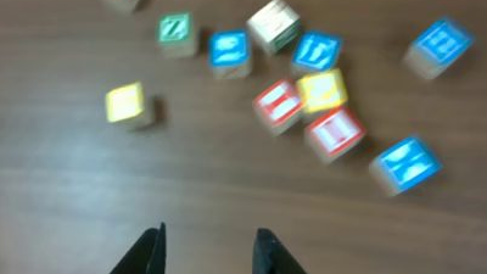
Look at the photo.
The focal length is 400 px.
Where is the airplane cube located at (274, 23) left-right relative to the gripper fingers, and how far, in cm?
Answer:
right 5.5 centimetres
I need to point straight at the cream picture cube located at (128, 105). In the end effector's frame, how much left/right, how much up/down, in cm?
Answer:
left 7.3 centimetres and down 7.6 centimetres
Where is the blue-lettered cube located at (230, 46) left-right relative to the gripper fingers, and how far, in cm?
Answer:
right 1.7 centimetres
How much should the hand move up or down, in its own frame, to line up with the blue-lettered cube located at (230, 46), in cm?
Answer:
down 2.8 centimetres
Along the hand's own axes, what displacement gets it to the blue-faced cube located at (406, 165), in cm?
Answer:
right 14.2 centimetres, down 8.9 centimetres and forward 17.0 centimetres
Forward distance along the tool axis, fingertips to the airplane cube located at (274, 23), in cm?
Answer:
27.1 centimetres
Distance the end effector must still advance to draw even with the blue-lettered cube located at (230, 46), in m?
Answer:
0.264 metres
